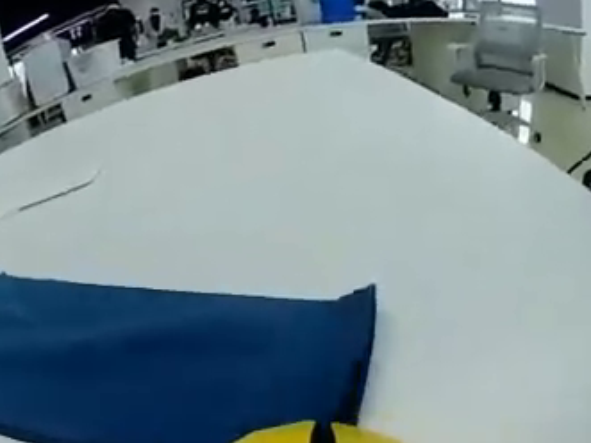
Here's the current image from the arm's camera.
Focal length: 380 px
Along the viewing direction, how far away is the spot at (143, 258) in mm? 260
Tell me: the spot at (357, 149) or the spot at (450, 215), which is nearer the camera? spot at (450, 215)
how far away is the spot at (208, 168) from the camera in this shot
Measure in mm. 380
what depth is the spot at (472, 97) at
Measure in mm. 2325
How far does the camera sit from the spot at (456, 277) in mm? 190
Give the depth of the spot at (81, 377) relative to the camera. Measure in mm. 167
